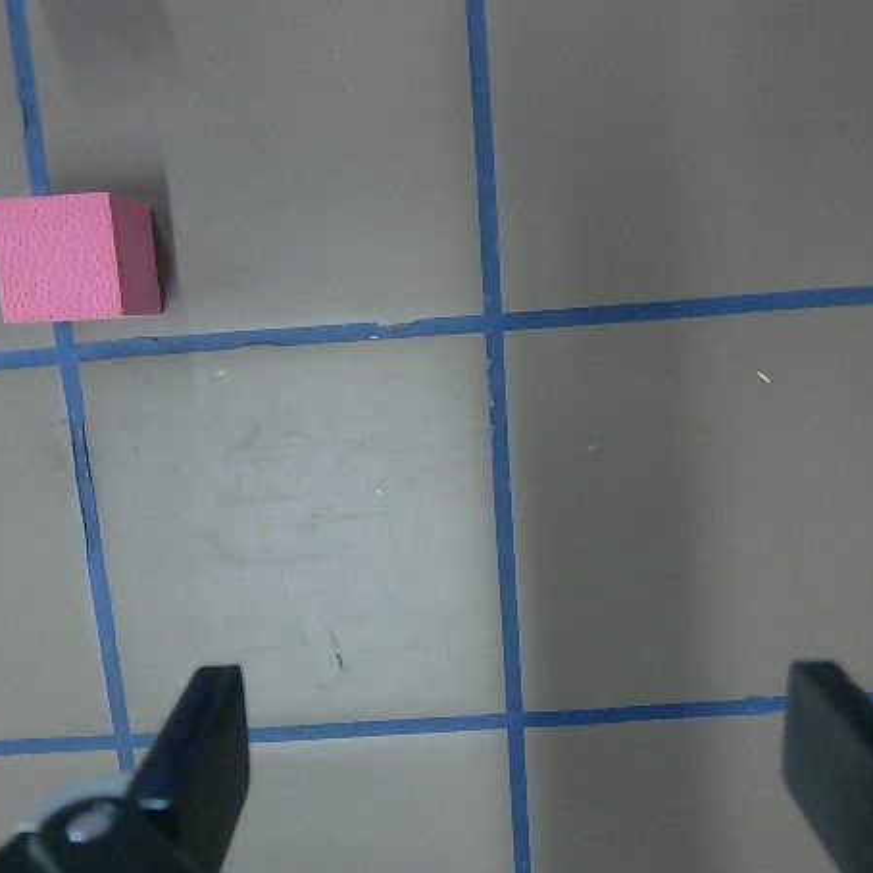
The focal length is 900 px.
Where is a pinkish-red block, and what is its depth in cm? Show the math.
Pixel: (72, 256)
Endpoints: (70, 195), (80, 320)
Span in pixels = √((80 - 70)² + (320 - 195)²) = 125 px
Actual span ≈ 5.9 cm
Depth = focal length × actual span / span in pixels = 900 × 5.9 / 125 = 42.5 cm
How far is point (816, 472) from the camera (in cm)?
50.9
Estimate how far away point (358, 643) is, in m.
0.535
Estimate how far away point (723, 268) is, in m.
0.488
